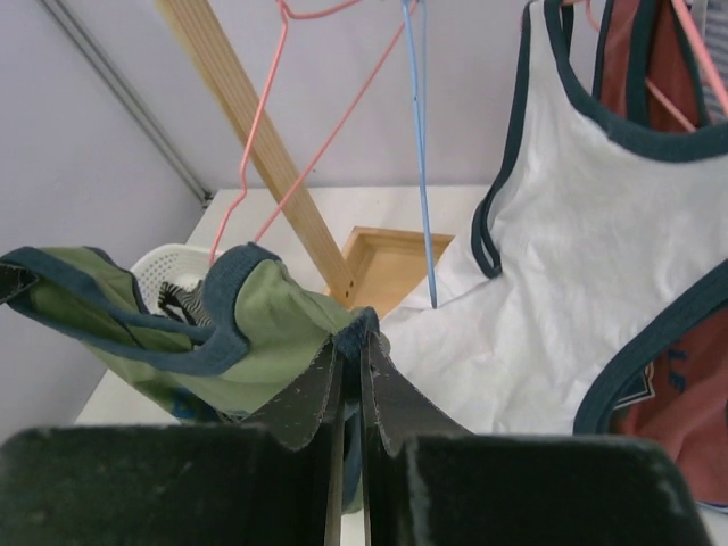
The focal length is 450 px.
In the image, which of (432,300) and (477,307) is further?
(432,300)

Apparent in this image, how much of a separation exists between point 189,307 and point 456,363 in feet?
1.786

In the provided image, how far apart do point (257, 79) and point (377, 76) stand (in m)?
0.230

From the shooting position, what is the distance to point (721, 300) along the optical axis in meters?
0.244

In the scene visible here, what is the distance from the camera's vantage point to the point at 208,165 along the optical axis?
3.454ft

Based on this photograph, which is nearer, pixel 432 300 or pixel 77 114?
pixel 432 300

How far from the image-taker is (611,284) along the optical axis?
34.2 cm

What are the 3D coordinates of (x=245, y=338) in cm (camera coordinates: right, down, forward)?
(-4.2, 2.2, 15.9)

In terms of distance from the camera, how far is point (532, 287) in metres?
0.466

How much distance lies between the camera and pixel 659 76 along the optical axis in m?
0.344

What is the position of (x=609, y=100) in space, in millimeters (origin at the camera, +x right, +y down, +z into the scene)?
(219, -157, 393)

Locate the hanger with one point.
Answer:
(418, 138)

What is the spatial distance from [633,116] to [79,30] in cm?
93.2

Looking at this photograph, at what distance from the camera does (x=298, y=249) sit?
35.24 inches

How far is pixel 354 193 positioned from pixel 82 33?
0.590 metres

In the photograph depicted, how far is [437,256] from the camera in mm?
764

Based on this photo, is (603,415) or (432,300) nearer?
(603,415)

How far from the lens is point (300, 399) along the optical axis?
8.7 centimetres
